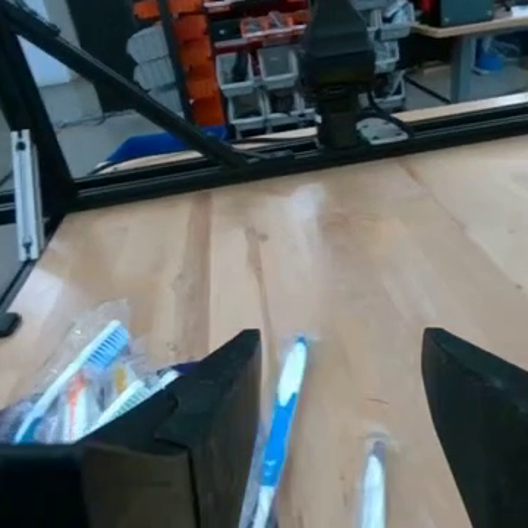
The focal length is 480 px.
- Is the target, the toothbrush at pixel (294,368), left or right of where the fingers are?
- Easy: left.
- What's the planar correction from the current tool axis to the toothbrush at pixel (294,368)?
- It's 1.1 cm left and 11.0 cm down in the gripper's frame.
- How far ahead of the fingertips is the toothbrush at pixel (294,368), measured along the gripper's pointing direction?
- Around 16.1 cm forward.
